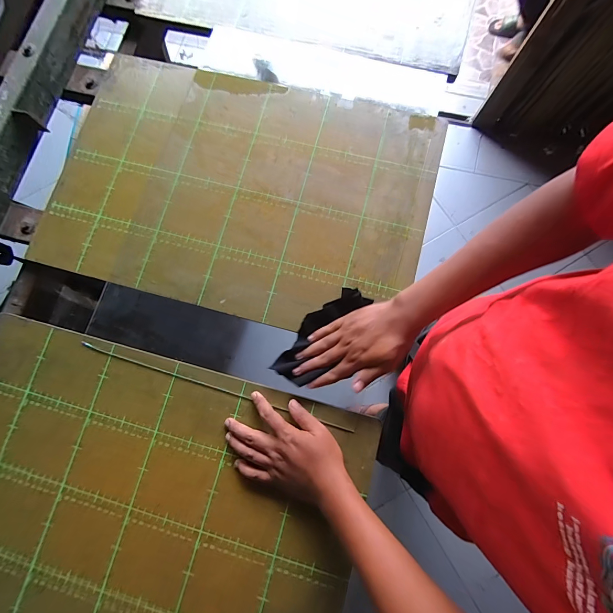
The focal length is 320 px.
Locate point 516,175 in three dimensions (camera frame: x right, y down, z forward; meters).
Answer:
(0.959, -0.598, 1.470)

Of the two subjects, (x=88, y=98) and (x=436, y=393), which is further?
(x=88, y=98)

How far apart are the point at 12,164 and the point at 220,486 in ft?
1.981

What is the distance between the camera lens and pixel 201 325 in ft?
1.563

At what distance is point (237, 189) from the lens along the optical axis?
1.687ft

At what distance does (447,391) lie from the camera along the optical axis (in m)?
0.332

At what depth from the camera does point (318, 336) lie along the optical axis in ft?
1.479

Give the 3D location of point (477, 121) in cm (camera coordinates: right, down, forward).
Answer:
(79.1, -85.5, 149.2)

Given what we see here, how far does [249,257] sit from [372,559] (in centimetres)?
40.2

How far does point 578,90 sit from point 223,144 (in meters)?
1.540

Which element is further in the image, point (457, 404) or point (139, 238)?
point (139, 238)

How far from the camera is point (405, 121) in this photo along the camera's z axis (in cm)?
52.4

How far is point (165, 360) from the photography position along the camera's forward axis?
47.2 centimetres

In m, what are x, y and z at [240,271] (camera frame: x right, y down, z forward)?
(-0.101, -0.054, 0.493)

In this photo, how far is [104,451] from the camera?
1.481 feet

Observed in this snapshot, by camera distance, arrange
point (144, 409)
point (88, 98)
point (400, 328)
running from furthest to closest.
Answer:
point (88, 98) > point (144, 409) > point (400, 328)

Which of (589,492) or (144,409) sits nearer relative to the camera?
(589,492)

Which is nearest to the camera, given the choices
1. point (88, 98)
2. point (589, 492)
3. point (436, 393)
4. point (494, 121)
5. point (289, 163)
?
point (589, 492)

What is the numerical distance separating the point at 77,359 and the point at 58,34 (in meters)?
0.555

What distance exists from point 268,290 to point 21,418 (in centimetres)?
39.8

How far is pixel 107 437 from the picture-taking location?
45.3 centimetres

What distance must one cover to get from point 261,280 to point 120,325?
0.217m

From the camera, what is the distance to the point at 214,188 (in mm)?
520
